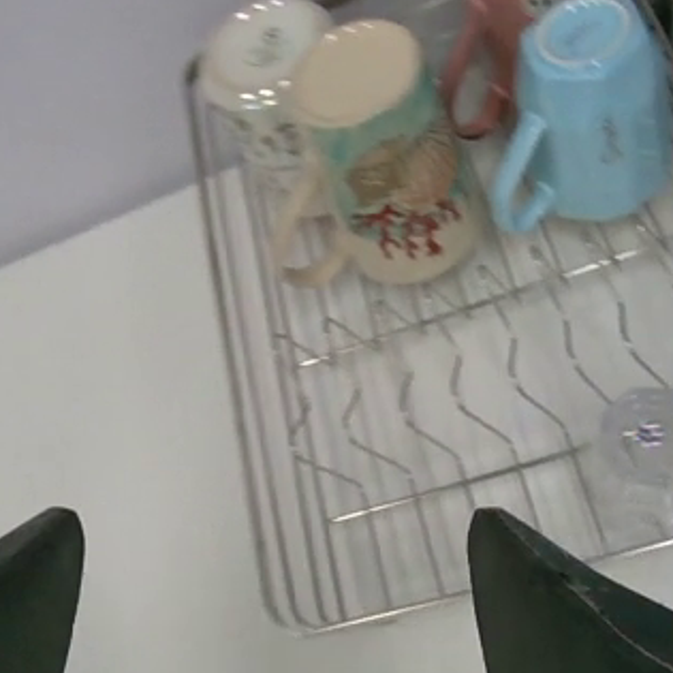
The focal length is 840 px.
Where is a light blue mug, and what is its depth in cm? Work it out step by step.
Position in the image: (590, 144)
Edge pixels: (520, 114), (669, 114)
Size in the image = 669 − 520 = 149 px
Physical size ≈ 8.3 cm
Distance from the camera = focal length × physical size ÷ size in the image = 840 × 8.3 ÷ 149 = 46.8 cm
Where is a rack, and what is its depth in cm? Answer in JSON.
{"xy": [396, 411], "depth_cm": 53.6}
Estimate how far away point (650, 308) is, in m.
0.502
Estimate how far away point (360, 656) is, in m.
0.484
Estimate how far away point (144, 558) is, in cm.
56.0
